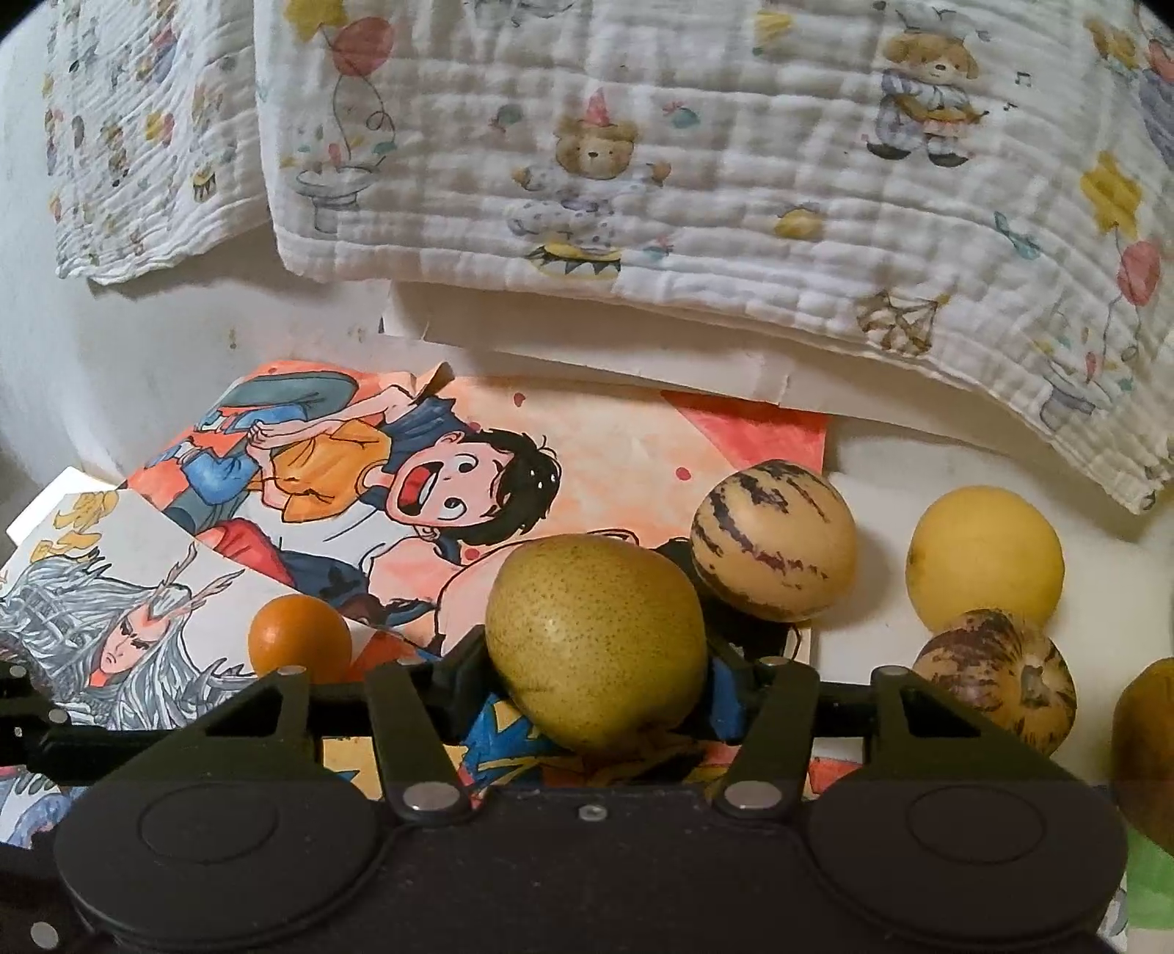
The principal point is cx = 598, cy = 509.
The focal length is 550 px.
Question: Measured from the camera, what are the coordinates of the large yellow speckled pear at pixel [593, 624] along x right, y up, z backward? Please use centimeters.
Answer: (0.0, -2.4, -11.2)

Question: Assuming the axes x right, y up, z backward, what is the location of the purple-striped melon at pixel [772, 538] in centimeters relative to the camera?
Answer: (5.1, -0.9, -15.3)

